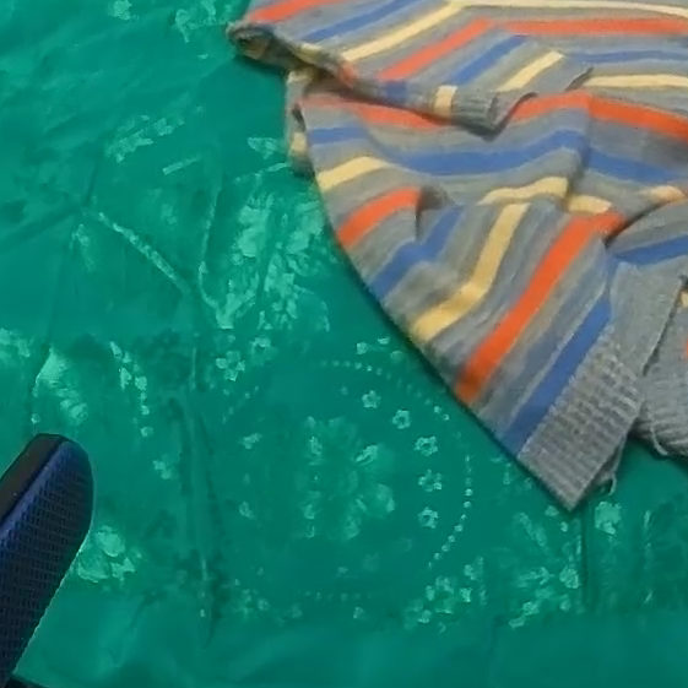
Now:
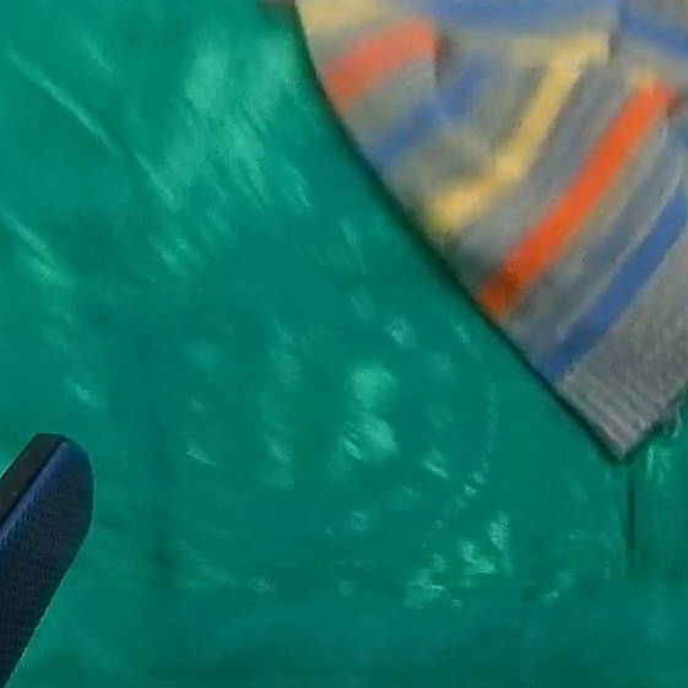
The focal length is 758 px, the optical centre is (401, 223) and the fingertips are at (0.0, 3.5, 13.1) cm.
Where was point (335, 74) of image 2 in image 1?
[343, 227]
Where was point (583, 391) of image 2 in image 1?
[536, 459]
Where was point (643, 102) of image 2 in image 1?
[573, 234]
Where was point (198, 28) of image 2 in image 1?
[244, 188]
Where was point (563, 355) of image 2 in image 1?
[517, 432]
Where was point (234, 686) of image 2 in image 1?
out of view
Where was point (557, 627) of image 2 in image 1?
[522, 649]
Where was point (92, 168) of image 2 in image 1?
[167, 302]
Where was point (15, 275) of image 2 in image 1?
[108, 382]
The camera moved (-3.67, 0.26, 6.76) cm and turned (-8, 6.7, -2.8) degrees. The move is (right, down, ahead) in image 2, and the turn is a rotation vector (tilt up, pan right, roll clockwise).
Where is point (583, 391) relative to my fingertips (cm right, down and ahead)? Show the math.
Same point in image 1: (536, 459)
Lens distortion: small
Corrected for the turn = (536, 459) rotated by (8, -6.7, 2.8) degrees = (434, 349)
Shift in x = 434 - 583 = -149 px
Pixels from centre = 434 - 401 = 33 px
Depth = (focal length * move right - pixels from centre * move ahead) / shift = (758 * (-3.67) - 33 * 6.76) / (-149) = (-2781.86 - 223.08) / (-149) = -3004.94 / (-149) = 20.2 cm
Right of the camera ~ 5.0 cm
Down from the camera ~ 4.6 cm
From the fingertips = (right, down, depth) - fingertips = (5.0, 4.6, 20.2) - (0.0, 3.5, 13.1) = (5.0, 1.1, 7.1) cm
Would closing now pinch that exact spot? no
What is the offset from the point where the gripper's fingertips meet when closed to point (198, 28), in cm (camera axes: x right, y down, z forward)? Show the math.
Same point in image 1: (244, 188)
Lens distortion: too large to triangulate
Depth ~ 26.3 cm
Right of the camera ~ -7.4 cm
Down from the camera ~ -7.1 cm
From the fingertips = (right, down, depth) - fingertips = (-7.4, -7.1, 26.3) - (0.0, 3.5, 13.1) = (-7.4, -10.6, 13.2) cm
Would closing now pinch that exact spot? no
